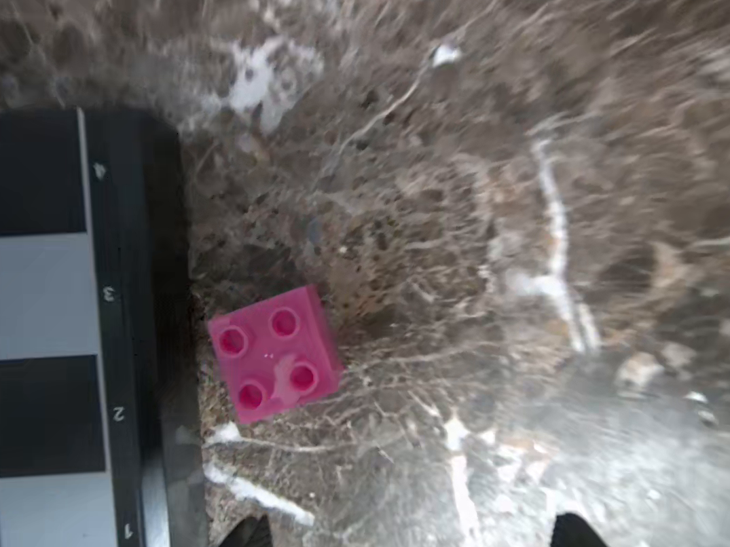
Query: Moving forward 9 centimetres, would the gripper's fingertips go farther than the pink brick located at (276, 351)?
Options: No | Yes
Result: Yes
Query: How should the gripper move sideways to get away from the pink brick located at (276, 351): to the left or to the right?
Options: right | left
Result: right
